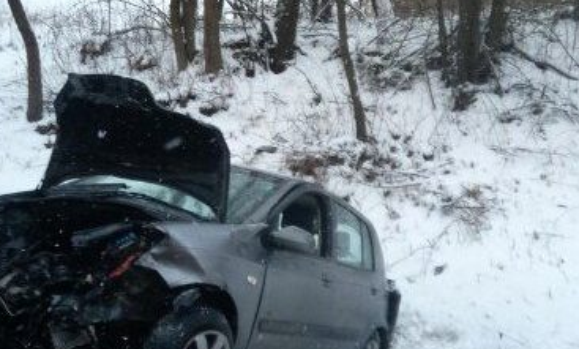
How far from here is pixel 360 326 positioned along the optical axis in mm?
6009

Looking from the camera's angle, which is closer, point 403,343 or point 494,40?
point 403,343

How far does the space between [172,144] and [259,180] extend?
86cm

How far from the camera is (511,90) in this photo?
496 inches

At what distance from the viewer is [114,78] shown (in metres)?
4.65

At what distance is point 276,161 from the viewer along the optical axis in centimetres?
1100

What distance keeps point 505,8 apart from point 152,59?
6442 millimetres

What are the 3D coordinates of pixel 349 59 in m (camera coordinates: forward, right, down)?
(11.25, 0.90, -1.73)

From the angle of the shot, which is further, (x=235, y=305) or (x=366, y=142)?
(x=366, y=142)

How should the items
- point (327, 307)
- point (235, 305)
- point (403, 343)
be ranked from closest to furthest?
point (235, 305) → point (327, 307) → point (403, 343)

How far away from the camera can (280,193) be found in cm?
512

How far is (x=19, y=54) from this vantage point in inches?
620

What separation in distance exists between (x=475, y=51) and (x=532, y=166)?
8.63 feet

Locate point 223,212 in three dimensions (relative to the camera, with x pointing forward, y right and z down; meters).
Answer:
(4.57, -0.41, 0.23)

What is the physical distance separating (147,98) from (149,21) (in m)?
11.2

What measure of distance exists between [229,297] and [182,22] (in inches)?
413

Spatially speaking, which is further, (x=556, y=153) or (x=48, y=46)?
(x=48, y=46)

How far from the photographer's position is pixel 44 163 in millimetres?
10901

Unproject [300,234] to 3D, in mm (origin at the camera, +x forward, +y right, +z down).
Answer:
(4667, 67, 373)

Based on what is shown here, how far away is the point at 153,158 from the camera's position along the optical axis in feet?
15.8

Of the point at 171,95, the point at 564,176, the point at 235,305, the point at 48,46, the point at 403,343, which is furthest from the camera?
the point at 48,46

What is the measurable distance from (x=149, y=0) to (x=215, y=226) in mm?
11575

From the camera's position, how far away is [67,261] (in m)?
3.99
